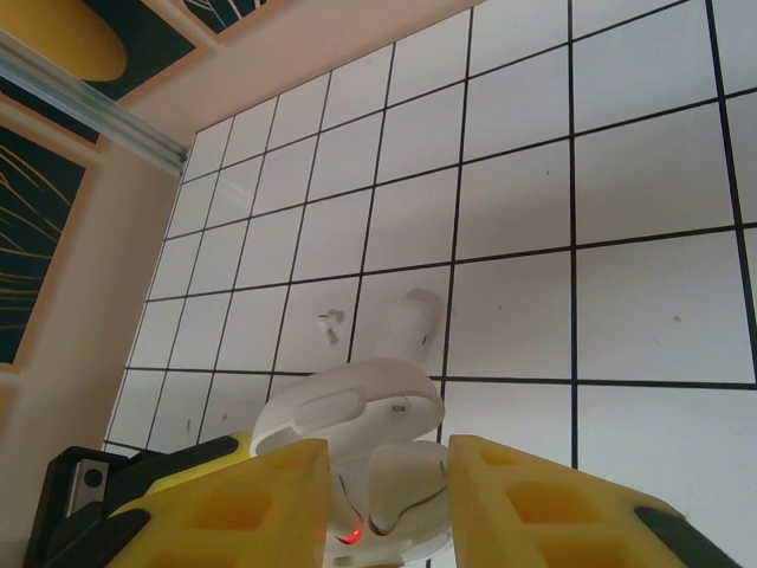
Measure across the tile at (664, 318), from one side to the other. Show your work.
Real span ≈ 9.4 cm
Edges: (663, 241), (666, 380)
Apparent span = sqrt((666 - 663)^2 + (380 - 241)^2) = 139 px
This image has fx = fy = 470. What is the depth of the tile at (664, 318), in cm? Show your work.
Depth = focal length * real span / apparent span = 470 * 9.4 / 139 = 31.8 cm
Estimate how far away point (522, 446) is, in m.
0.32
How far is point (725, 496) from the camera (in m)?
0.25
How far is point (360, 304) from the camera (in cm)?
45.1
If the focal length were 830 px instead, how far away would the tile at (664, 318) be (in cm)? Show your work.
Depth = focal length * real span / apparent span = 830 * 9.4 / 139 = 56.1 cm
